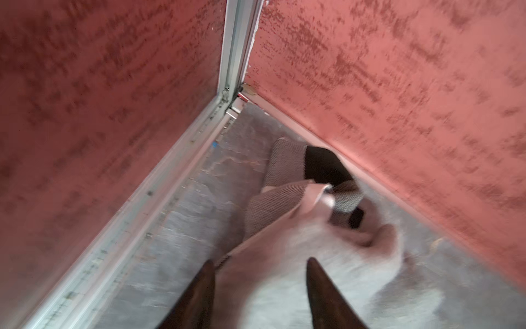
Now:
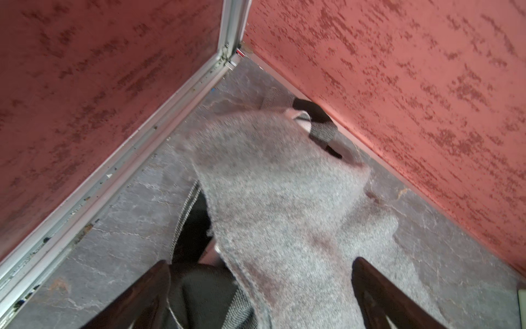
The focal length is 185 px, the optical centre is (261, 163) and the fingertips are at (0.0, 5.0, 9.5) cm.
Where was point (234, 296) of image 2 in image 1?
out of view
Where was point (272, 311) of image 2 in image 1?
out of view
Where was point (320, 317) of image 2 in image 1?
out of view
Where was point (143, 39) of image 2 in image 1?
[126, 122]
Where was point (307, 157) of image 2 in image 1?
[346, 271]
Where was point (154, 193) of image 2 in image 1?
[146, 295]
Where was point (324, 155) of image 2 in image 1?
[363, 262]
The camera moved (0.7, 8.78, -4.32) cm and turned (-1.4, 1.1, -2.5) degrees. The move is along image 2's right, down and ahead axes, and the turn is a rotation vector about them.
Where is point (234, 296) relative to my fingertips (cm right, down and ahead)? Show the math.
Match in image 1: out of view, so can't triangulate
Depth ~ 18.7 cm
Right of the camera ~ -2.7 cm
Down from the camera ~ 12.7 cm
Offset = (right, down, depth) - fingertips = (-2.7, 12.7, 18.7) - (0.0, 5.0, 9.5) = (-2.7, 7.7, 9.2) cm
Is that point where the fingertips would close? no
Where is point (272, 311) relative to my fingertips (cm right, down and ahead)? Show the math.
Match in image 1: out of view, so can't triangulate
Depth ~ 18.1 cm
Right of the camera ~ 1.1 cm
Down from the camera ~ 13.7 cm
Offset = (right, down, depth) - fingertips = (1.1, 13.7, 18.1) - (0.0, 5.0, 9.5) = (1.1, 8.7, 8.6) cm
Is that point where the fingertips would close? no
